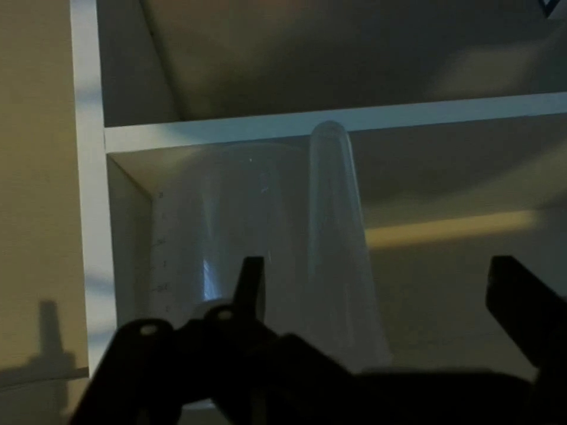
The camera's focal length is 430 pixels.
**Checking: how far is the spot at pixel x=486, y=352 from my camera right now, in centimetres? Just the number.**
60.9

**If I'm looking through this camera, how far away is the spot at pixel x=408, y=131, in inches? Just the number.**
9.5

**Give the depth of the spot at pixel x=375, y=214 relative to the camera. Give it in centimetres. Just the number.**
49.7

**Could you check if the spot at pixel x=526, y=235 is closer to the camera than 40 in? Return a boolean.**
true

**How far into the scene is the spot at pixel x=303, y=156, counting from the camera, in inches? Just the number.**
9.1

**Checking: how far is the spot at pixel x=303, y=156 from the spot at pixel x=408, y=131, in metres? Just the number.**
0.062

